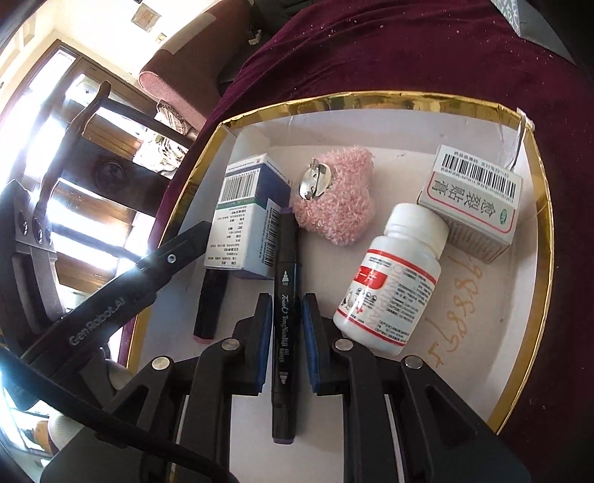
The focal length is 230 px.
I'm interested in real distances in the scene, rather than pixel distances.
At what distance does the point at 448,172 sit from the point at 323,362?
0.299 ft

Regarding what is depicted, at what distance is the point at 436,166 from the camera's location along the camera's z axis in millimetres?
80

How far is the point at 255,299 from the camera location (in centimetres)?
15.0

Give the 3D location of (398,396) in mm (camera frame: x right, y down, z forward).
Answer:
(39, 53, 60)

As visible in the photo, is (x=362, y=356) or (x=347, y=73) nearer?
(x=362, y=356)

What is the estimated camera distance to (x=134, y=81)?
180.5 cm

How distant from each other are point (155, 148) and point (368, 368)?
84.43 inches

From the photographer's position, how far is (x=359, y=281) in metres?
0.09

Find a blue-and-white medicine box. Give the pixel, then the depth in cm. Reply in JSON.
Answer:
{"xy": [248, 215], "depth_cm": 13.0}

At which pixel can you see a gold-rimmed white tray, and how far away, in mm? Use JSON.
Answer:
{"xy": [371, 100], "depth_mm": 108}

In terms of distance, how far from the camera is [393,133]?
117 millimetres

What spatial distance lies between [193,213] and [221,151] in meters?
0.06

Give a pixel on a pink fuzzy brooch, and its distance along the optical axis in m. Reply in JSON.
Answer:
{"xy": [334, 193], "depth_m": 0.112}

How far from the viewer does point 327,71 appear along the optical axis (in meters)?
0.19

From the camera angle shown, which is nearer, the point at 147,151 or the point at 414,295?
the point at 414,295

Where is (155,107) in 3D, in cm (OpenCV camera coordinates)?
(-162.8, -172.2, 214.5)

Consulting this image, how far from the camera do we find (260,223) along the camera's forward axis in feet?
0.44

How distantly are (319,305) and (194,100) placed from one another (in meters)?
1.23

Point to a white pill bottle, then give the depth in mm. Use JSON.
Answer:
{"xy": [392, 278], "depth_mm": 81}

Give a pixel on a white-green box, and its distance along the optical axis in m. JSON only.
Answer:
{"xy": [472, 208], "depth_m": 0.068}

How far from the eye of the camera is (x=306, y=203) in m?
0.12

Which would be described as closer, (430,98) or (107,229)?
(430,98)
